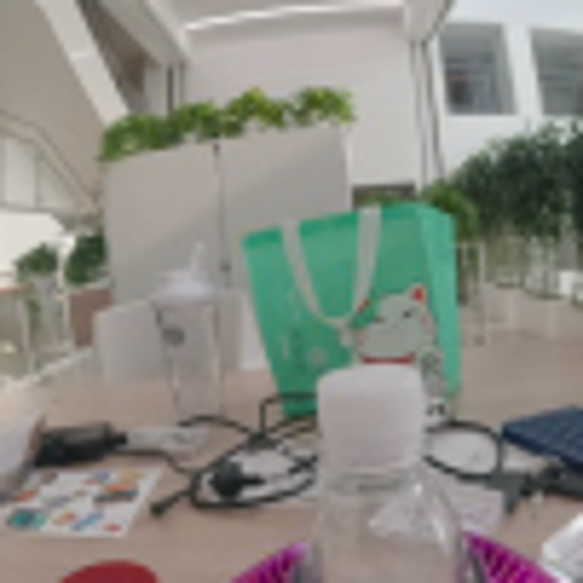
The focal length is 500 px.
Q1. Estimate the camera's range to the point at (406, 72). I need it in cm.
A1. 794

Q2. For this image, determine the depth of the point at (499, 101). I need it in cm.
A2. 710

Q3. Which is the far one, the point at (505, 181) or the point at (77, 406)?
A3. point at (505, 181)

Q4. Find which of the point at (83, 285) and the point at (533, 164) lies farther from the camera.
A4. point at (533, 164)

Q5. How far are the point at (505, 181) and the point at (124, 147) from each other (cm)?
A5. 315

